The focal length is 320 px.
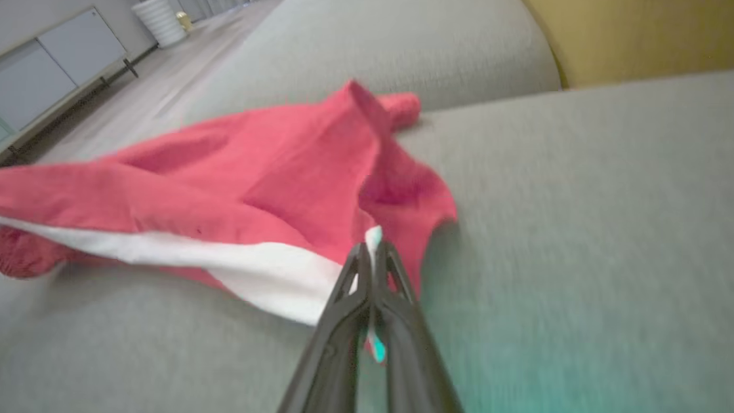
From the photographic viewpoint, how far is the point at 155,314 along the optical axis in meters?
0.165

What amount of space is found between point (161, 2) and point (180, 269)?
352.2 cm

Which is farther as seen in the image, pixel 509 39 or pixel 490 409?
pixel 509 39

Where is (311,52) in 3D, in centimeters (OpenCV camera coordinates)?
(-7.9, -22.1, 47.6)

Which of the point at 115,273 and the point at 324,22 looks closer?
the point at 115,273

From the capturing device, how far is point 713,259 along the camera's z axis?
4.38 inches

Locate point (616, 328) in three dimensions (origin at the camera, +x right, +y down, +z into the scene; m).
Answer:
(0.084, 0.041, 0.104)

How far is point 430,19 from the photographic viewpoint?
0.445 meters

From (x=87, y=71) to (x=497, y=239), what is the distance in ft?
9.303

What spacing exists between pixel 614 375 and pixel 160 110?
2.068 m

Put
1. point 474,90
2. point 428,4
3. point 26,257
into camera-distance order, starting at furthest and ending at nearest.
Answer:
point 428,4, point 474,90, point 26,257

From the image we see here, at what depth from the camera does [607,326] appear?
0.105 m

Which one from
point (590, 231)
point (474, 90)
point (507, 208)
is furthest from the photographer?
point (474, 90)

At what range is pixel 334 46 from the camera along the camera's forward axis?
0.464m

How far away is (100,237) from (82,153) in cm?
193.0

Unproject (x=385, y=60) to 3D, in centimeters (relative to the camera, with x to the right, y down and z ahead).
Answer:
(2.3, -18.1, 41.3)

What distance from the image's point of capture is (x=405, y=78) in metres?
0.394

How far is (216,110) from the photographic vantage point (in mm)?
478

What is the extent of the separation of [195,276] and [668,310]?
0.209 metres

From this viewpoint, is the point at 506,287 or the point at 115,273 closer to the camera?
the point at 506,287

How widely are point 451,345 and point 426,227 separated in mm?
52

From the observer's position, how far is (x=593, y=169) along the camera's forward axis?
0.160 metres

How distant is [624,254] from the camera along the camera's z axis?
0.122 metres
